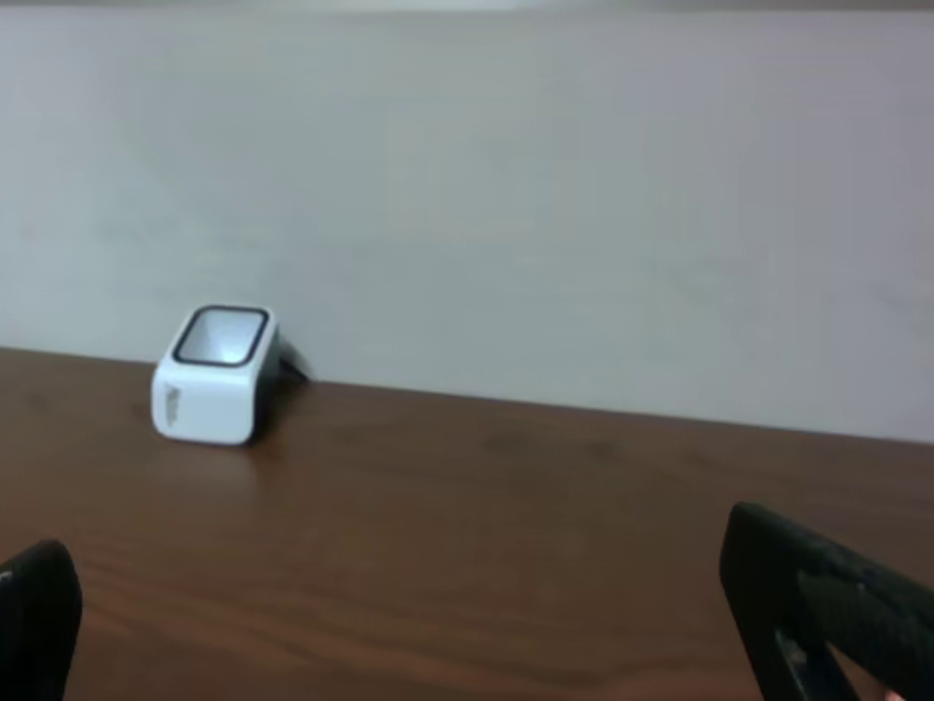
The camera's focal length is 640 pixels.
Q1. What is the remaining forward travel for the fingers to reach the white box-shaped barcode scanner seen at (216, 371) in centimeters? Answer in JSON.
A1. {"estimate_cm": 39.1}

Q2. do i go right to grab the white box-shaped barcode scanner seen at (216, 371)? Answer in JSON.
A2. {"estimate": false}

